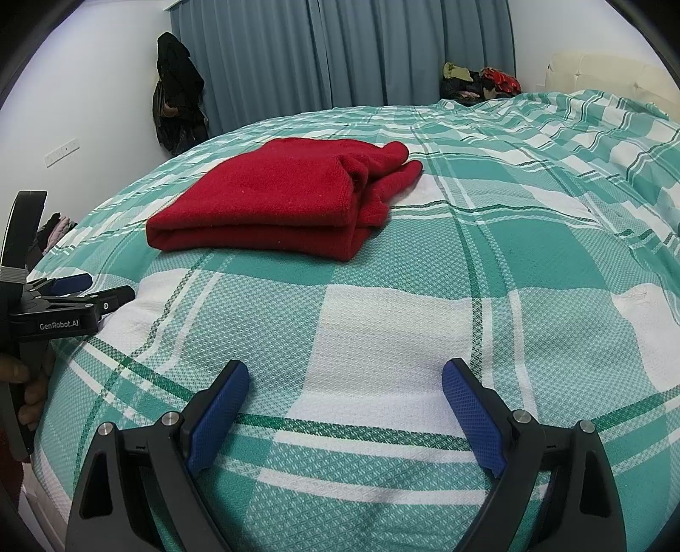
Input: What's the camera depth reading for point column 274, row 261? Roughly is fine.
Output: 147 millimeters from the camera.
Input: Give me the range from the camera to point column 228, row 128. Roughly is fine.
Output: Somewhere near 2123 millimeters.
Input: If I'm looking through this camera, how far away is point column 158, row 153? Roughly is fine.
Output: Point column 158, row 153 sits about 1806 millimeters away.
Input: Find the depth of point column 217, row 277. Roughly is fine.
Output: Looks like 141 millimeters.
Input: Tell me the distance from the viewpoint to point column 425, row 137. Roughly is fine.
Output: The camera is 419 millimeters from point column 425, row 137.
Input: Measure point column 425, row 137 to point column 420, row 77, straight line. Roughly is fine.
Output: Close to 1836 millimeters.
